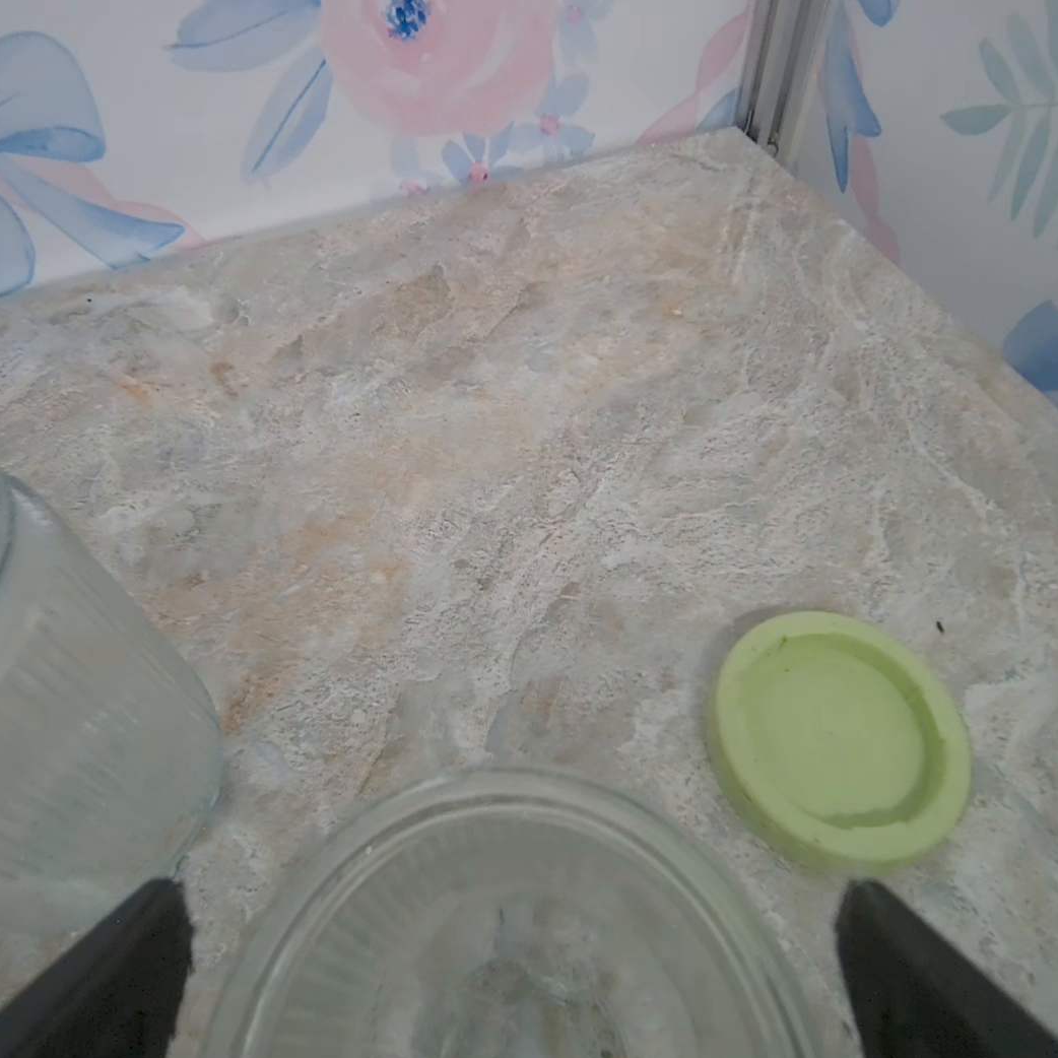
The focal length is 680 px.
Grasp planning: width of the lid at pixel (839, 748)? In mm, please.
About 83 mm
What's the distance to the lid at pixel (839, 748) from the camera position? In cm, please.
About 22.8 cm
